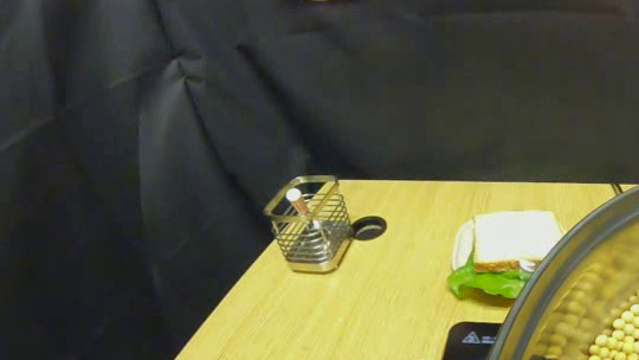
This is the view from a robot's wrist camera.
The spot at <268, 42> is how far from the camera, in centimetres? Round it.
65 centimetres
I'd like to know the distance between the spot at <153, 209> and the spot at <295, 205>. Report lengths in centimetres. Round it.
40 centimetres
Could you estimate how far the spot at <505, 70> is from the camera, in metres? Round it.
0.48 metres
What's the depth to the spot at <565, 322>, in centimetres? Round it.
12 centimetres
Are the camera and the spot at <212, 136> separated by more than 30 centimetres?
yes
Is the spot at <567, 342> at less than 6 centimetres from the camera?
no
